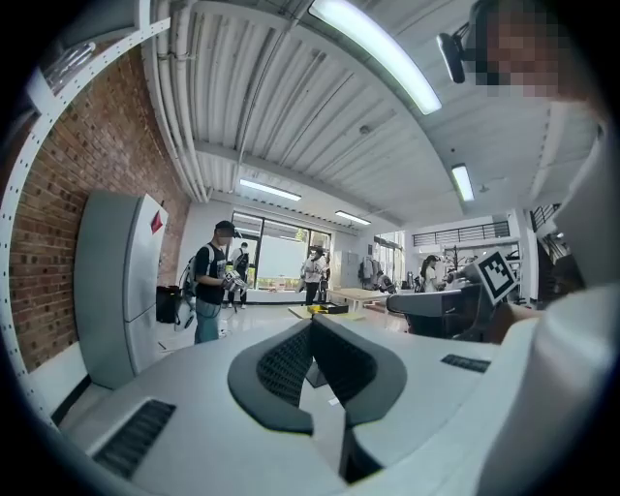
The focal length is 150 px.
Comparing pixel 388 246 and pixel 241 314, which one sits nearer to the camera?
pixel 241 314

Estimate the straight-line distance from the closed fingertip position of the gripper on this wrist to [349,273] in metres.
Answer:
5.167

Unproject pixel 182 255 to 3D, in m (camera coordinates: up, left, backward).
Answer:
(-0.219, 3.045, -2.812)

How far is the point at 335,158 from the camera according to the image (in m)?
2.064

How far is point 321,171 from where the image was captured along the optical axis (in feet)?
7.965

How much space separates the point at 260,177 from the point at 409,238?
573.7cm

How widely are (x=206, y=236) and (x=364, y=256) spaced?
5384 millimetres

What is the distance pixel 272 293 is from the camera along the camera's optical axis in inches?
155.16

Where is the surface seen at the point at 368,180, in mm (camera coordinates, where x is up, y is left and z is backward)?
(1237, -1081, -2529)

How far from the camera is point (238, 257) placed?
329.9 centimetres

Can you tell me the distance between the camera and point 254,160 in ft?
6.788

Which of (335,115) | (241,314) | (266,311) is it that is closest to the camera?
(335,115)

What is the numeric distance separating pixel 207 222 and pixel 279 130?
2.883m

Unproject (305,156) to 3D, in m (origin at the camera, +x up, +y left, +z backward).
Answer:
(1.403, 0.088, -2.080)

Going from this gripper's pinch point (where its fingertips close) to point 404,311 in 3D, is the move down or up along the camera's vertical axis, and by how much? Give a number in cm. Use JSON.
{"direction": "down", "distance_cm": 3.4}

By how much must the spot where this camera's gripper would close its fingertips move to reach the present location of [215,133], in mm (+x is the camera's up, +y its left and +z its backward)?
(1656, 1364, -1437)

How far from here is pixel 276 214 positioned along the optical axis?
4.279m

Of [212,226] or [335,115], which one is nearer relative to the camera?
[335,115]

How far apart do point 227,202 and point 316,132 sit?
302.6 cm

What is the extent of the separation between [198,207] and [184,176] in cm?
133.3

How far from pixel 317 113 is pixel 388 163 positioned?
134.0cm

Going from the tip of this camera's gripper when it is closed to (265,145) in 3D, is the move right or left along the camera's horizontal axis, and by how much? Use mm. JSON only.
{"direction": "left", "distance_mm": 682}

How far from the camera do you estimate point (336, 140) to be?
1.719m

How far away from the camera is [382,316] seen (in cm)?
343.7

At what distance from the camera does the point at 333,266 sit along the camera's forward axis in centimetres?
493.2

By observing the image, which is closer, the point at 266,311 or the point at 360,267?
the point at 266,311

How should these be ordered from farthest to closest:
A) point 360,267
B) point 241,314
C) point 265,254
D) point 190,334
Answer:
point 360,267 → point 265,254 → point 241,314 → point 190,334
